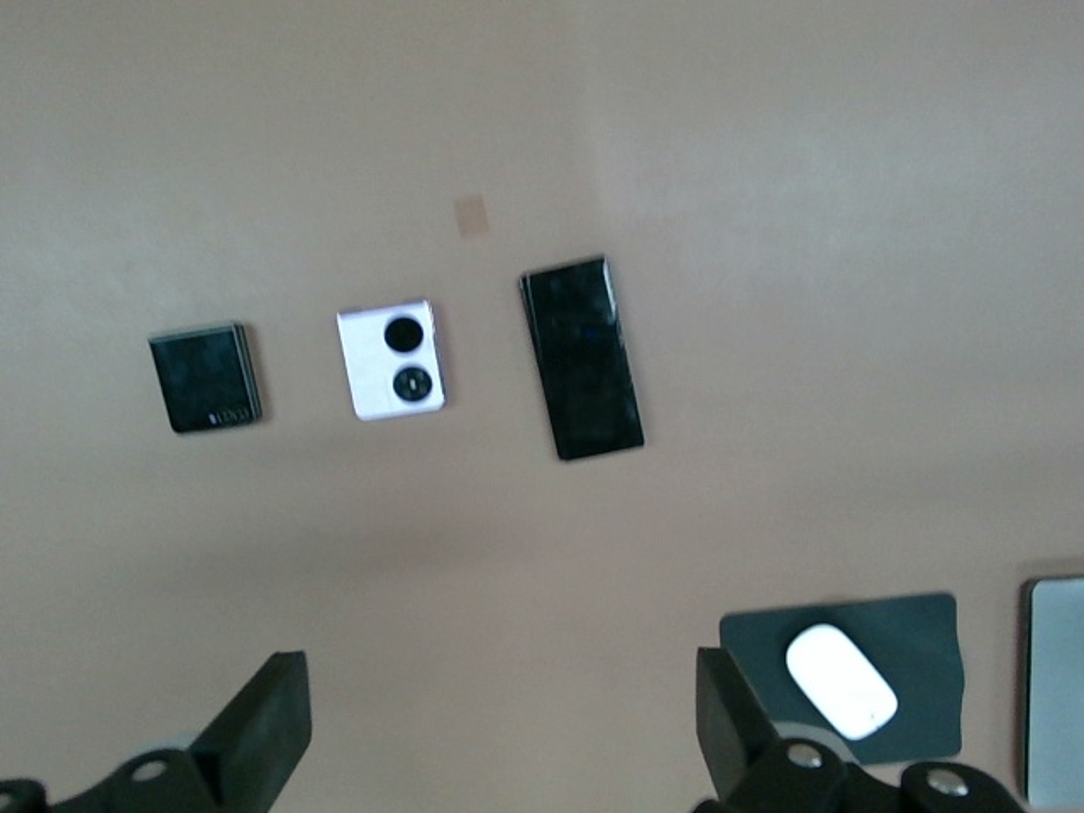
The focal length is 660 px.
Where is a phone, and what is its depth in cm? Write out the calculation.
Pixel: (569, 304)
Edges: (562, 265), (602, 453)
Apparent size = sqrt((602 - 562)^2 + (453 - 265)^2) = 192 px
Real size: about 15.4 cm
Depth = focal length * real size / apparent size = 660 * 15.4 / 192 = 52.9 cm
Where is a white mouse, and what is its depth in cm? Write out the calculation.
Pixel: (830, 668)
Edges: (799, 634), (880, 728)
Apparent size = sqrt((880 - 799)^2 + (728 - 634)^2) = 124 px
Real size: about 10.9 cm
Depth = focal length * real size / apparent size = 660 * 10.9 / 124 = 58.0 cm
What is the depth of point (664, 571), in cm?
55.7
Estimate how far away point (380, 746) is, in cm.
58.5
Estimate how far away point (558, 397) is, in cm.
53.2
